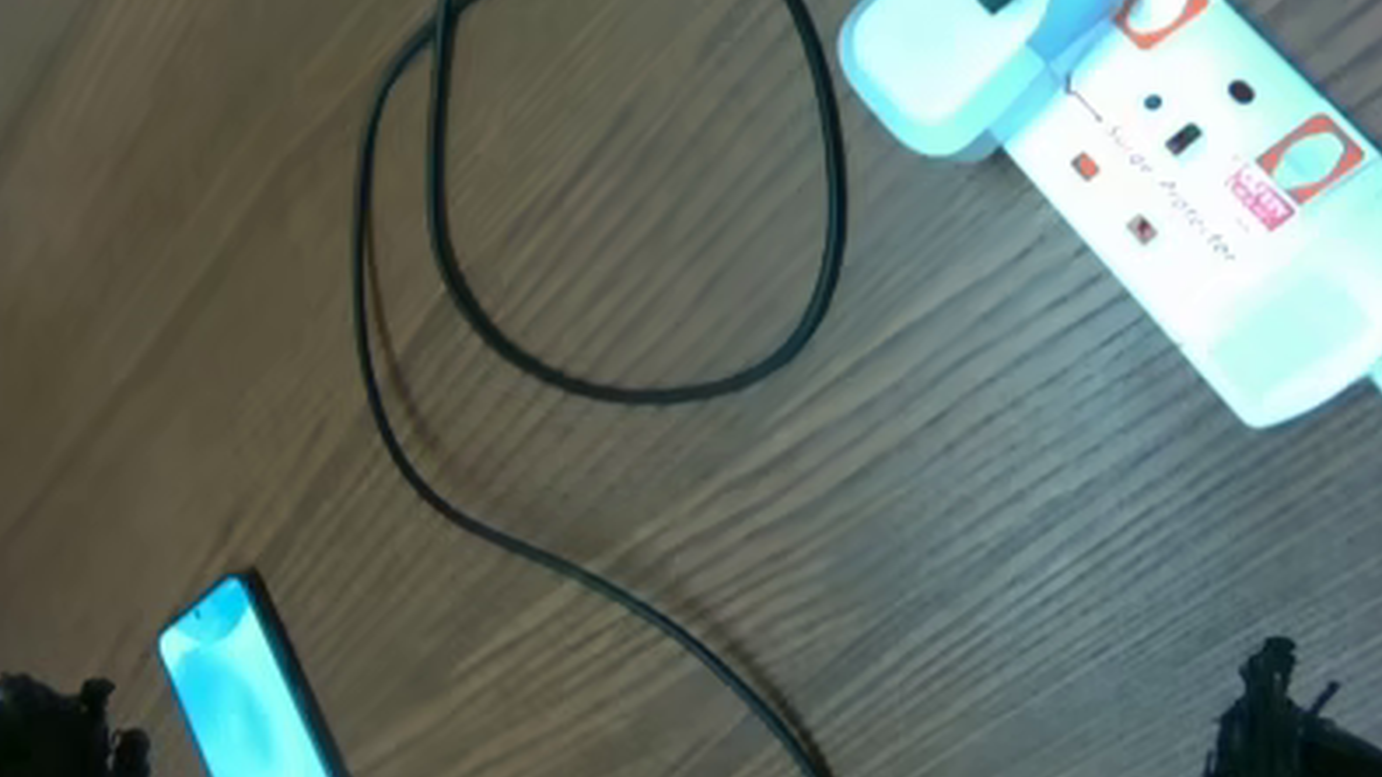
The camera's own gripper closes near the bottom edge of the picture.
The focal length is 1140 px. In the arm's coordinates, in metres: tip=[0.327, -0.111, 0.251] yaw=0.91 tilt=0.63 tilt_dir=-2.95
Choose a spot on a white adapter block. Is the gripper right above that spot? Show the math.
White adapter block: pixel (960, 40)
Spot straight below the gripper: (1111, 430)
Gap right in the image: about -0.030 m
Gap up in the image: about 0.102 m
Image right, in the arm's axes = (cos(yaw), sin(yaw)) = (cos(0.91), sin(0.91)) = (0.614, 0.790)
Image up, in the arm's axes = (-sin(yaw), cos(yaw)) = (-0.790, 0.614)
Move = gap right * image right + gap up * image up = -0.030 * (0.614, 0.790) + 0.102 * (-0.790, 0.614) = (-0.099, 0.039) m
Goal = tip + move = (0.327, -0.111) + (-0.099, 0.039) = (0.228, -0.072) m
Distance to move = sqrt((-0.099)^2 + 0.039^2) = 0.106 m
Lined up (within 0.02 m)? 0.106 >= 0.02, so no
